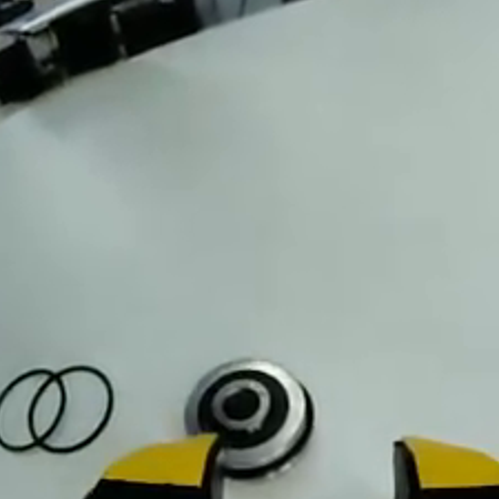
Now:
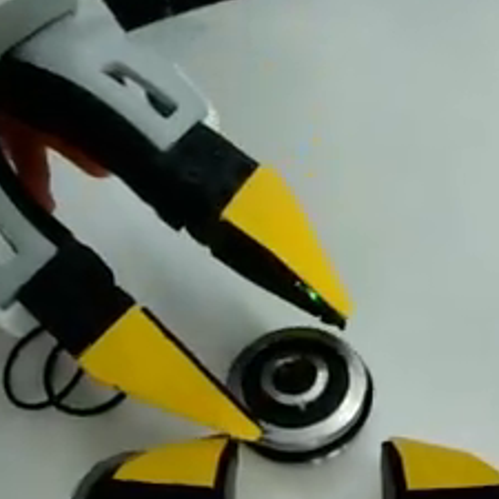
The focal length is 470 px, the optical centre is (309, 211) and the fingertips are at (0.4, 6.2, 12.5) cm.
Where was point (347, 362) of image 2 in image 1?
[286, 389]
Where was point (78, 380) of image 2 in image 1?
[60, 419]
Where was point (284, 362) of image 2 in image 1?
[232, 392]
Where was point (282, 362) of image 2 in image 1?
[230, 392]
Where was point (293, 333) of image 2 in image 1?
[238, 366]
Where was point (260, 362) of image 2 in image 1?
[211, 393]
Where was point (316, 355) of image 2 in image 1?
[258, 384]
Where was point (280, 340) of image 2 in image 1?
[227, 373]
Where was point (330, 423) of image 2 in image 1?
[275, 443]
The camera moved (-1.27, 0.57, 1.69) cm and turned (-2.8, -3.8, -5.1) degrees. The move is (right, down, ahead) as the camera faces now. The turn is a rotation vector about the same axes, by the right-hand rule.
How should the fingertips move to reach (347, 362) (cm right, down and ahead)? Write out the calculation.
Match in image 1: (286, 389)
Lens distortion: small
Without the rotation = (286, 389) rotated by (2.8, 3.8, 5.1) degrees = (303, 362)
Disparity in x = 303 - 347 = -44 px
Pixels from centre = 303 - 309 = -6 px
Depth = (focal length * move right - pixels from centre * move ahead) / disparity = (470 * (-1.27) - (-6) * 1.69) / (-44) = (-596.9 - (-10.14)) / (-44) = -586.76 / (-44) = 13.3 cm
Right of the camera ≈ 1.1 cm
Down from the camera ≈ 4.5 cm
Offset = (right, down, depth) - fingertips = (1.1, 4.5, 13.3) - (0.4, 6.2, 12.5) = (0.7, -1.7, 0.8) cm
Would closing now pinch that exact spot? maybe
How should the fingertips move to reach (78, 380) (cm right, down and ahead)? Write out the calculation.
Match in image 1: (60, 419)
Lens distortion: too large to triangulate
Depth by eye ≈ 15.3 cm
Right of the camera ≈ -8.6 cm
Down from the camera ≈ 6.3 cm
Offset = (right, down, depth) - fingertips = (-8.6, 6.3, 15.3) - (0.4, 6.2, 12.5) = (-9.0, 0.1, 2.8) cm
Would closing now pinch that exact spot? no
